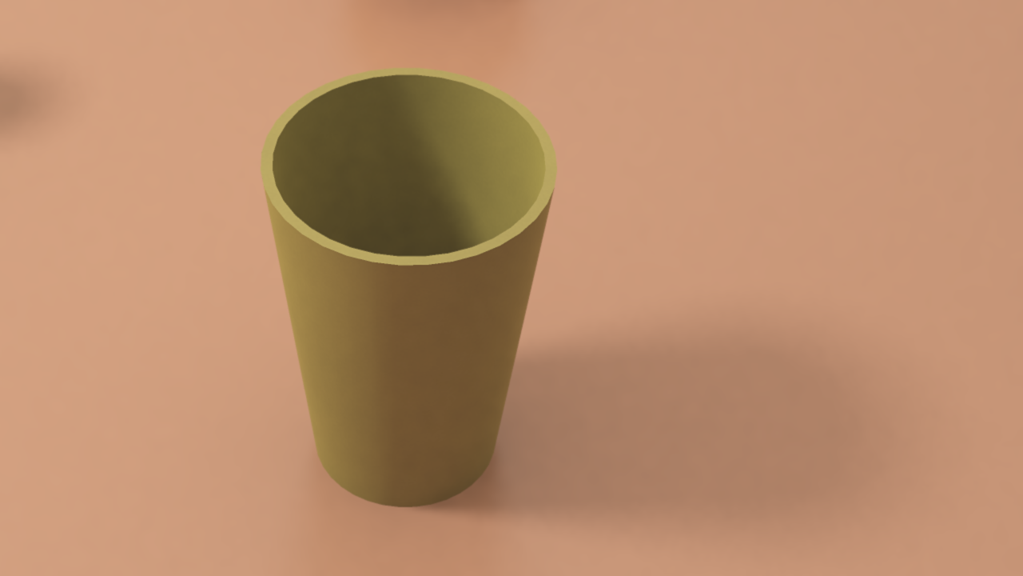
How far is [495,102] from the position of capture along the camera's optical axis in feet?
1.758

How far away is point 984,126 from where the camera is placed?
706 mm

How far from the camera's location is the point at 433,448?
0.552 m

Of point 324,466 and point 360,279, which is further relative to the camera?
point 324,466

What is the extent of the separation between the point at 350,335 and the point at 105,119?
0.689 ft

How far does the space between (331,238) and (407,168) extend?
0.096ft

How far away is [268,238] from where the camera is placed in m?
0.649

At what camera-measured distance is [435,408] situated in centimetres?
53.7

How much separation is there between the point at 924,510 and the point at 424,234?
166 millimetres

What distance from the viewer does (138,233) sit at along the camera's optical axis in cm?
64.8

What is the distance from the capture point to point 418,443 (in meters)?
0.548

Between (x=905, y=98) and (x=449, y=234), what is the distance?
8.70 inches

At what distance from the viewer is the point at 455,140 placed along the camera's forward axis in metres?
0.551

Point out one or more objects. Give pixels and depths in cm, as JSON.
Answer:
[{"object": "cup", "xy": [407, 321], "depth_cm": 50.5}]

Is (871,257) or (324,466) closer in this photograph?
(324,466)

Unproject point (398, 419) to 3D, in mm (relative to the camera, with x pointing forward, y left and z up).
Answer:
(539, 31, -36)

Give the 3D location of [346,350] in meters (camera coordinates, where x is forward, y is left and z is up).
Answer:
(0.521, 0.043, -0.016)

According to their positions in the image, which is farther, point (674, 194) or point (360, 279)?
point (674, 194)
